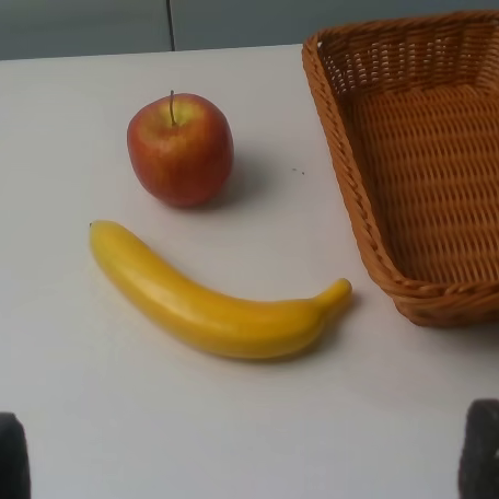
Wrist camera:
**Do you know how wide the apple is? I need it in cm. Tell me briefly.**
Measured across, the apple comes to 7.7 cm.

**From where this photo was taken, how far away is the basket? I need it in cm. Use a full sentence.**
The camera sees the basket at a depth of 45.3 cm.

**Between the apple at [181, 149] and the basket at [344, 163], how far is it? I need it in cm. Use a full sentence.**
A straight line from the basket to the apple would be 11.4 cm long.

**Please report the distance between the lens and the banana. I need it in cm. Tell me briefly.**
The camera depth at the banana is 42.3 cm.

